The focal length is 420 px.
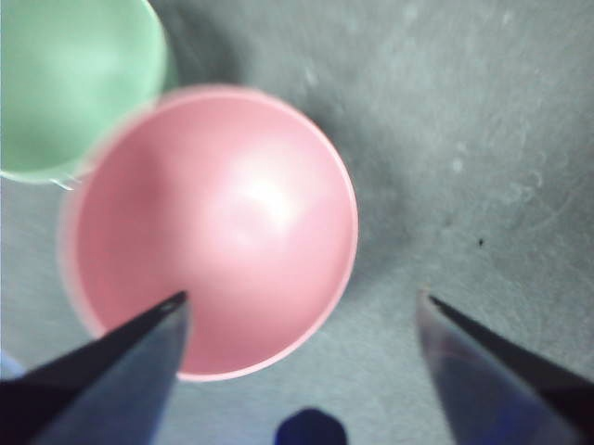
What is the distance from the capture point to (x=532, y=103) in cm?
28.7

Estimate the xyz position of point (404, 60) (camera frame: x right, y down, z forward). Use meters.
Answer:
(0.072, -0.116, 0.303)

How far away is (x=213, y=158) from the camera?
0.869 feet

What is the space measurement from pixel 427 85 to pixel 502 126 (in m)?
0.06

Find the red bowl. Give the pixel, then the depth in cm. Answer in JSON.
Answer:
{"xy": [213, 228], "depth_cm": 28.3}

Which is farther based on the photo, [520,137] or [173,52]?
[173,52]

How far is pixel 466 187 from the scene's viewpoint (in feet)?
0.93

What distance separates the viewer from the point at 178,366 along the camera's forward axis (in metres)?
0.12

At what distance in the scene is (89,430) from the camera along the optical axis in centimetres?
7.9

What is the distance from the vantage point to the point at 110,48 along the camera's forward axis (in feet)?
1.05

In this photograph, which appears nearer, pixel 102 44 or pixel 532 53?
pixel 532 53

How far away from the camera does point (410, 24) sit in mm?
307

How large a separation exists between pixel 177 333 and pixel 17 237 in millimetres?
277

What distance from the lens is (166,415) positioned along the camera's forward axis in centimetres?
28.8

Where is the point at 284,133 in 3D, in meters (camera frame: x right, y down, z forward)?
(-0.012, -0.051, 0.241)

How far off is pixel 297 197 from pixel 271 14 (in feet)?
0.52

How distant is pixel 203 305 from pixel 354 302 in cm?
9.9

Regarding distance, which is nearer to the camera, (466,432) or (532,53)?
(466,432)

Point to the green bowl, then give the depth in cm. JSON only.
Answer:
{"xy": [70, 79], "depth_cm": 32.3}
